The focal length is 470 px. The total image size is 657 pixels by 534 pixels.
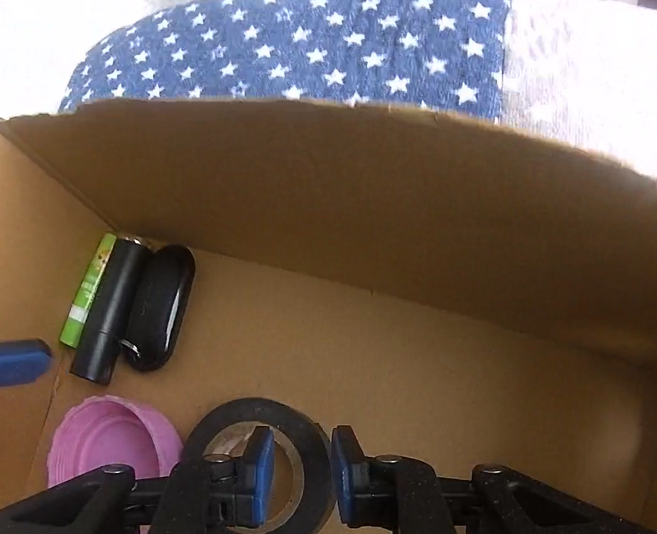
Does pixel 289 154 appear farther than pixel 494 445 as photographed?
No

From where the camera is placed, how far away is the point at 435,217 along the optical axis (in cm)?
12.7

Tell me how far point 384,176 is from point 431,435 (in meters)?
0.103

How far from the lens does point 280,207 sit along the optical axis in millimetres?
156

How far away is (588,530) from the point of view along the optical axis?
0.058 m

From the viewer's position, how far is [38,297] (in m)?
0.201

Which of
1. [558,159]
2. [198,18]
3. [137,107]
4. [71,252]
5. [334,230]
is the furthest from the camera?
[198,18]

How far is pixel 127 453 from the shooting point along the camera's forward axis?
0.194 m

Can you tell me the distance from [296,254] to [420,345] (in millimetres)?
61

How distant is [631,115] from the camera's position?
0.651 feet

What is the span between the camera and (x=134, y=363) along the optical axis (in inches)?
7.94

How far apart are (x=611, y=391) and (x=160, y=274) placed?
0.203 meters

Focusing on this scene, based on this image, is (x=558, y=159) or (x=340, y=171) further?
(x=340, y=171)

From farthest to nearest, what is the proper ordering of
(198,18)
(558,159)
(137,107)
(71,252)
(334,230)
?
(198,18), (71,252), (334,230), (137,107), (558,159)

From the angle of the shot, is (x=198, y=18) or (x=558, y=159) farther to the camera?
(x=198, y=18)

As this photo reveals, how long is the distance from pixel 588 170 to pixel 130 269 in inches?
7.83

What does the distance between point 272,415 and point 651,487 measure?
14.8cm

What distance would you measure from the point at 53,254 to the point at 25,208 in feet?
0.100

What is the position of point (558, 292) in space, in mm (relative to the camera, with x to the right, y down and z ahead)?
(72, 6, 134)

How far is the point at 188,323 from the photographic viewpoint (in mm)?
211

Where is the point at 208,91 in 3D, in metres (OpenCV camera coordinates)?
(-0.073, -0.112, 0.273)

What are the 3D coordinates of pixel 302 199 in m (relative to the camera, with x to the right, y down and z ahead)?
(-0.008, -0.021, 0.144)

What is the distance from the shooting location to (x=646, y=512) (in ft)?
0.422
